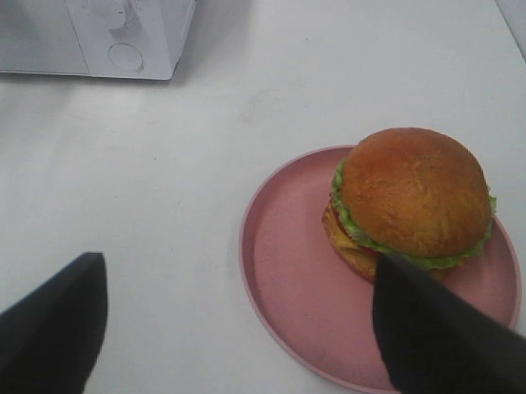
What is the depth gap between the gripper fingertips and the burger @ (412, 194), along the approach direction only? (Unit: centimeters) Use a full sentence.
The axial distance from the jaws to the burger @ (412, 194) is 17.9 cm.
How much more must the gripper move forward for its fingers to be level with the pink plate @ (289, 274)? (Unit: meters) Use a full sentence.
In the gripper's forward direction, the gap from the tips to the pink plate @ (289, 274) measures 0.220 m.
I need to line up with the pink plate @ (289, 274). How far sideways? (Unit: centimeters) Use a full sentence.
The lateral shift required before the jaws line up with the pink plate @ (289, 274) is 4.3 cm to the right.
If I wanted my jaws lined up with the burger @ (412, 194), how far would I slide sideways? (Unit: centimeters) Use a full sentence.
The off-center distance of the burger @ (412, 194) from the gripper centerline is 11.5 cm to the right.
